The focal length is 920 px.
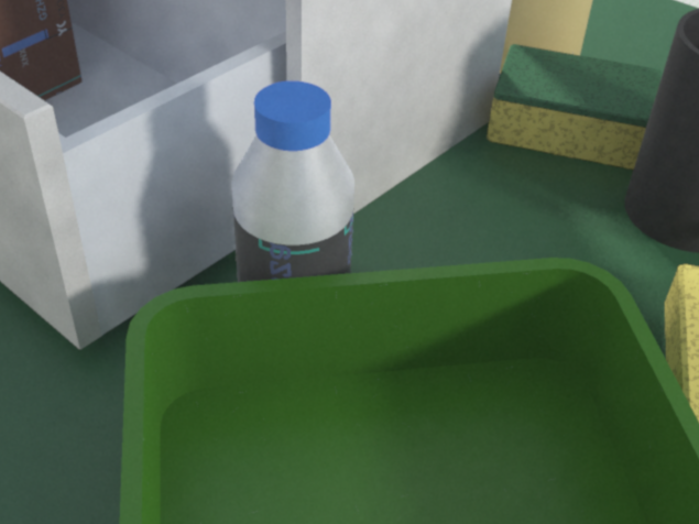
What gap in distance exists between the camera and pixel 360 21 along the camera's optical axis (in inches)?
16.87

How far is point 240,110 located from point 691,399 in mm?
231

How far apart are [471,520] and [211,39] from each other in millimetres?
311

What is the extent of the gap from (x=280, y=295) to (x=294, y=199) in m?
0.042

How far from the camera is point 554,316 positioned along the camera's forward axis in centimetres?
41.1

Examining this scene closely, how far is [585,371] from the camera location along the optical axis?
0.417 meters

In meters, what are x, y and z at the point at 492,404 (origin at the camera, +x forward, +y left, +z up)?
(0.408, -0.064, -0.063)

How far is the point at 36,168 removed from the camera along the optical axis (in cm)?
34.4

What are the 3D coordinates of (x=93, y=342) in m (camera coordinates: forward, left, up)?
(0.431, 0.121, -0.038)

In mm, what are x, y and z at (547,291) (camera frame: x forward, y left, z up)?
(400, -86, -13)

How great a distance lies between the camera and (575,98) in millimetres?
536

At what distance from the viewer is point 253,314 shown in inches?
15.06

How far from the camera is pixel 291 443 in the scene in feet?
1.276

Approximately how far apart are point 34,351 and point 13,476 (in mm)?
69

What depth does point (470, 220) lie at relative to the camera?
0.507 m

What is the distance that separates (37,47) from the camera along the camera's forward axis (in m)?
0.535

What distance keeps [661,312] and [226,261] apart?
0.727 feet

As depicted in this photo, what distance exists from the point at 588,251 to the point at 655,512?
16.9 centimetres
